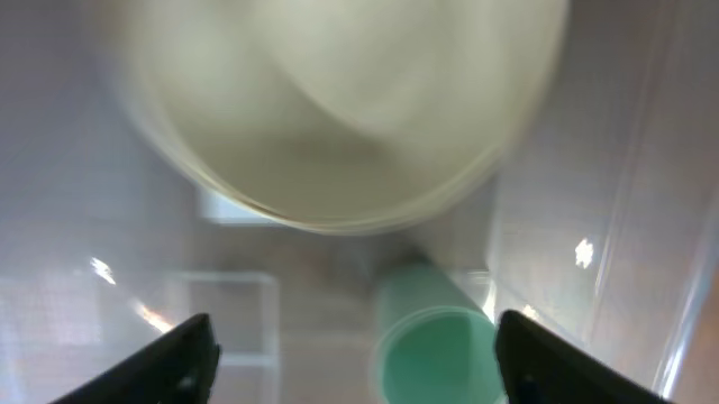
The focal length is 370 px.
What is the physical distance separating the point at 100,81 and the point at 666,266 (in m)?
0.442

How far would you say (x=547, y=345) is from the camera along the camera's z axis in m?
0.075

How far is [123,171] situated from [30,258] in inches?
3.81

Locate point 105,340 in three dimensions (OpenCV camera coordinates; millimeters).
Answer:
(-197, 106, 279)

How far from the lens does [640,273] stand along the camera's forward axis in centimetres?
29.6

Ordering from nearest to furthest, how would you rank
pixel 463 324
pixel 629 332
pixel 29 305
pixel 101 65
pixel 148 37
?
pixel 148 37, pixel 463 324, pixel 101 65, pixel 29 305, pixel 629 332

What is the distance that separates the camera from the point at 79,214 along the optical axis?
0.253 metres

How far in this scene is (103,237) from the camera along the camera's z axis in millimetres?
258

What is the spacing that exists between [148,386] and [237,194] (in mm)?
124

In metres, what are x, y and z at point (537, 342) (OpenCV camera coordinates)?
(0.038, 0.030, 0.077)

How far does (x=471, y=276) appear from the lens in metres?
0.286

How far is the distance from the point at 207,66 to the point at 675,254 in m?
0.371

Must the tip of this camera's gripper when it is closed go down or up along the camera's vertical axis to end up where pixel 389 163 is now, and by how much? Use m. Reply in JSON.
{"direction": "up", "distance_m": 0.058}

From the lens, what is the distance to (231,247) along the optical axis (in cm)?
26.6

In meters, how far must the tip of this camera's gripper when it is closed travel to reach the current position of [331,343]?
0.214

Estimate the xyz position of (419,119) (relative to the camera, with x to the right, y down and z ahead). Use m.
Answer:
(0.036, -0.051, 0.220)

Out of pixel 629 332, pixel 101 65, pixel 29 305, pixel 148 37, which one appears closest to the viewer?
pixel 148 37

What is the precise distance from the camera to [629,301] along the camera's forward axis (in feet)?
0.992

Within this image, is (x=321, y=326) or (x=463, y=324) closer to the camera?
(x=463, y=324)

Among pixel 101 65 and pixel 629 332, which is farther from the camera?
pixel 629 332

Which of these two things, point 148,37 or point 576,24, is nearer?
point 148,37

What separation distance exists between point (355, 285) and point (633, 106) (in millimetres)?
241

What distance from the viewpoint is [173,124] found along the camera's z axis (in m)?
0.181

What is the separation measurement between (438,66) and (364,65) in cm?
4.5

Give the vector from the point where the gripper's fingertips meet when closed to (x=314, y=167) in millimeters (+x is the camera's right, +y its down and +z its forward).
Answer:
(-26, -54, 117)

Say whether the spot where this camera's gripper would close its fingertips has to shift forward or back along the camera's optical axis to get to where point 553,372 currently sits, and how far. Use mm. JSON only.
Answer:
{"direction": "back", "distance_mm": 23}

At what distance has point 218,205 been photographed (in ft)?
0.844
